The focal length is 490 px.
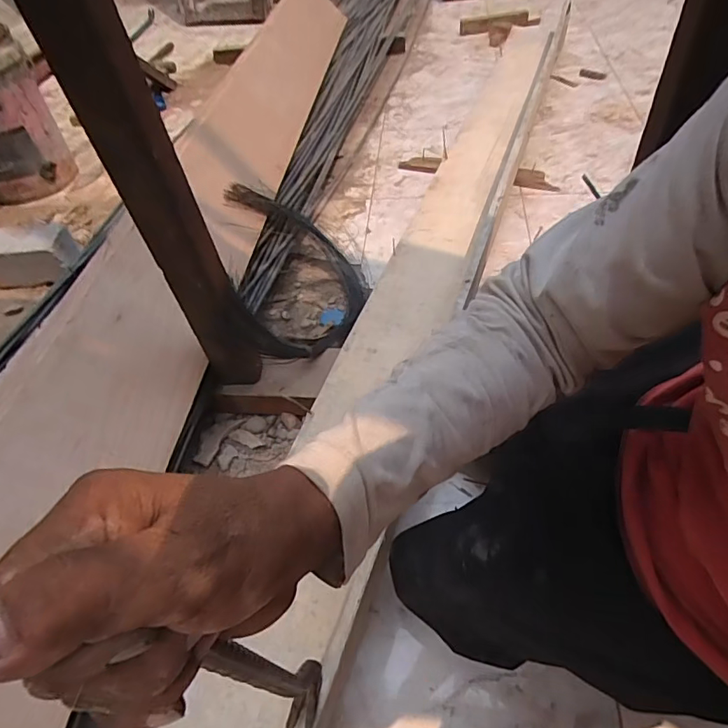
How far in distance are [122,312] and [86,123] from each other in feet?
0.924

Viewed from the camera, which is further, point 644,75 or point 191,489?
point 644,75

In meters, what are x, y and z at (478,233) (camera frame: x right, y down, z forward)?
(0.253, -0.286, 1.095)

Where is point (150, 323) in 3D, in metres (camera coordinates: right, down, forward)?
(-0.332, -0.061, 0.796)

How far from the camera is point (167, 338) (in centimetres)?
80.7

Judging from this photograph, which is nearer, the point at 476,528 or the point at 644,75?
the point at 476,528

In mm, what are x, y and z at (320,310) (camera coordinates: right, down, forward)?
(-93, -114, 1090)

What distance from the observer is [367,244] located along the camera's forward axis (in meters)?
1.211

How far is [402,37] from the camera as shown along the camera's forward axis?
6.897 feet

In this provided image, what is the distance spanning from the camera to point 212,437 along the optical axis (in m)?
0.893

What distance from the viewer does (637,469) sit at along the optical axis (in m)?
0.410

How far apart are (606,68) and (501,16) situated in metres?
0.620

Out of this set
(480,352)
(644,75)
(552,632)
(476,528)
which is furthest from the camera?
(644,75)

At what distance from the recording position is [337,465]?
8.86 inches

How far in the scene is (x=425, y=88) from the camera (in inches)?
70.94

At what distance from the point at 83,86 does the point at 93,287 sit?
0.959ft

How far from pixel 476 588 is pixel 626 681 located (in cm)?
15.9

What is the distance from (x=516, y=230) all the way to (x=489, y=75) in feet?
3.173

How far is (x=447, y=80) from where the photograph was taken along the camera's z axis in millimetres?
1836

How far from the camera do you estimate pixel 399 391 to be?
27.2 centimetres

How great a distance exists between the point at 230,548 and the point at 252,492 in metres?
0.029

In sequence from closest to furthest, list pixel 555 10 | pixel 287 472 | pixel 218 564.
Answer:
pixel 218 564 < pixel 287 472 < pixel 555 10

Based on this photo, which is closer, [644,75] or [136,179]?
[136,179]
